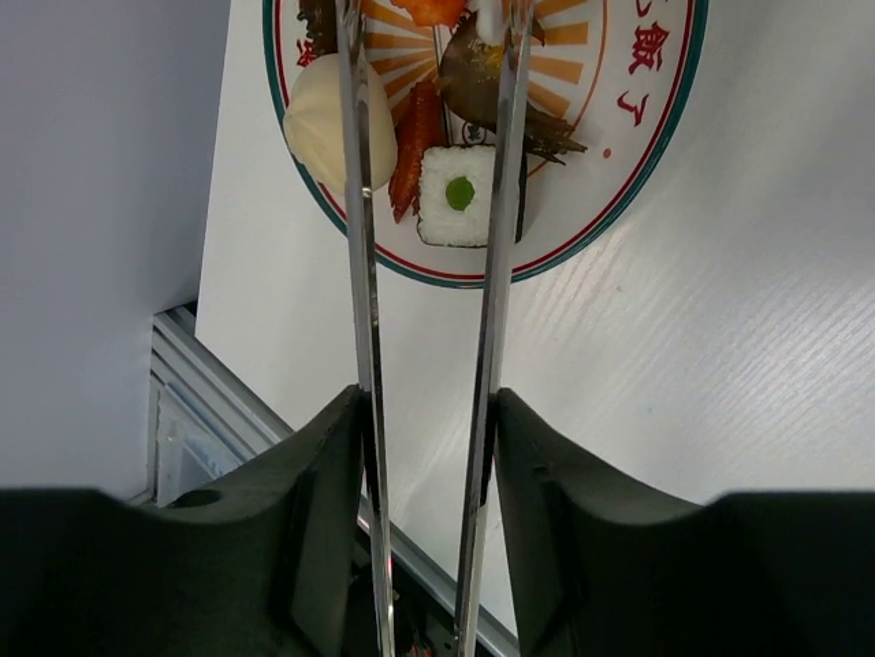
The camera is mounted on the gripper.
[request] Where does the food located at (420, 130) lie, in millimetres, relative to the point between the gripper's closed fingertips? Use camera axes x right, y down, z forward.
[reply] (-6, -106, 79)
